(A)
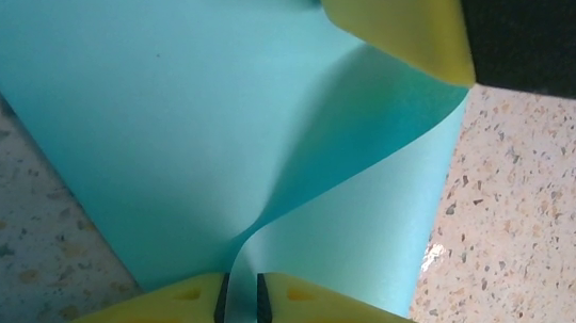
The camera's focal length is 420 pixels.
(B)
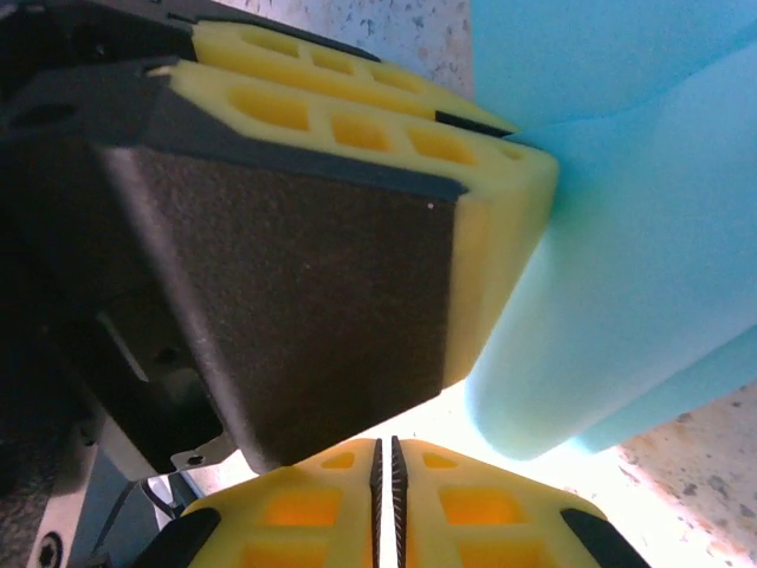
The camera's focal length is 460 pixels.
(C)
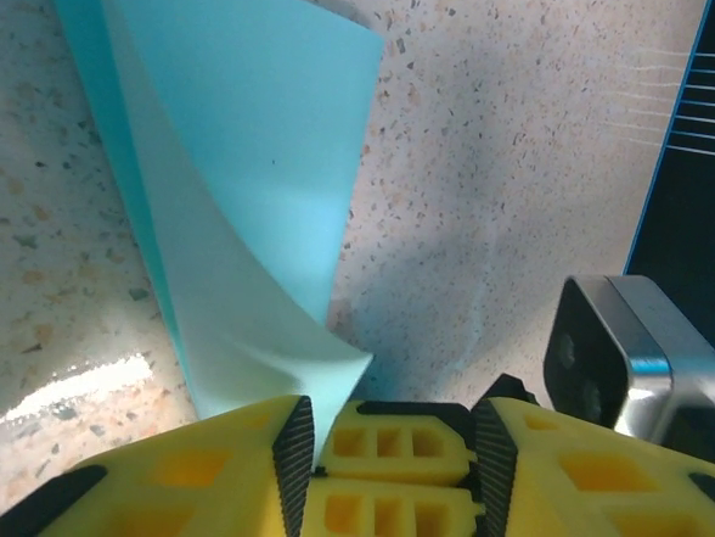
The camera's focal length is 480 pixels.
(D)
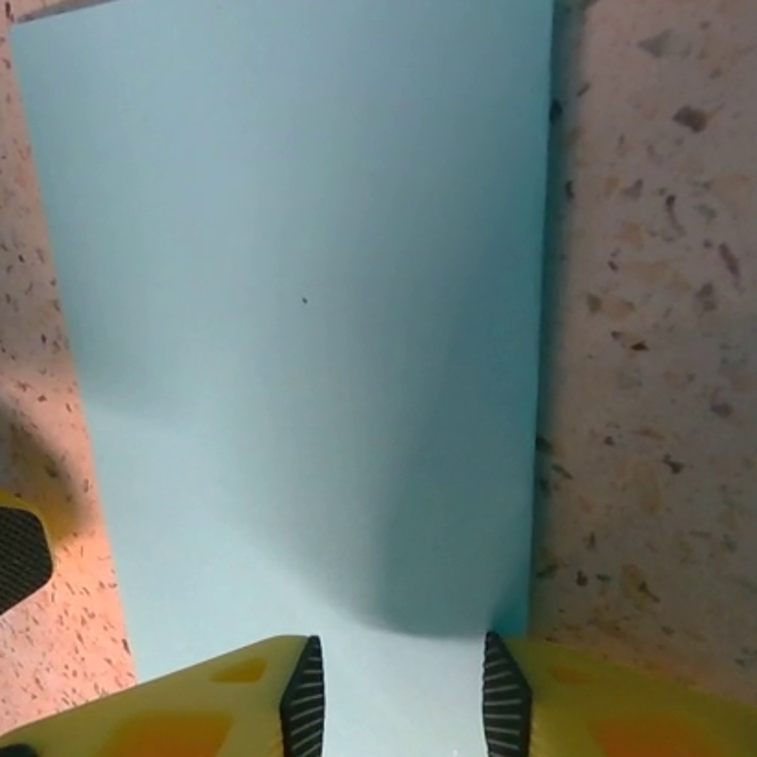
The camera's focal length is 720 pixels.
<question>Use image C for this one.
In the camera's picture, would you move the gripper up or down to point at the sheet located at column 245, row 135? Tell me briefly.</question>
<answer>Up, toward the sheet located at column 245, row 135.</answer>
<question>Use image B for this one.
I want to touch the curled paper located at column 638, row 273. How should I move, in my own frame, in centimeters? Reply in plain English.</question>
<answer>4.3 cm right, 4.0 cm up and 0.3 cm forward in the hand's frame.</answer>
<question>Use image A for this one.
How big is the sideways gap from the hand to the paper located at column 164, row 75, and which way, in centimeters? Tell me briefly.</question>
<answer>Maybe 1.6 cm left.</answer>
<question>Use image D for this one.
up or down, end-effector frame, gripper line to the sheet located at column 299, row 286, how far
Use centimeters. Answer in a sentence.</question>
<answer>You need 4.3 cm up.</answer>
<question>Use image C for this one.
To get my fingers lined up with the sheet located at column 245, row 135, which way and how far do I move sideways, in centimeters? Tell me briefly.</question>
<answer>For the sheet located at column 245, row 135: 3.5 cm left.</answer>
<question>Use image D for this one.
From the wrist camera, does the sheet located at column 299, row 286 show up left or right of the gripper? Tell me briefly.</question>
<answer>Left, that's it.</answer>
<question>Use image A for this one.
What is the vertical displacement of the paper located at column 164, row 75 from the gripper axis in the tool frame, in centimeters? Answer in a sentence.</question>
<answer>Moving 4.7 cm up aligns it.</answer>
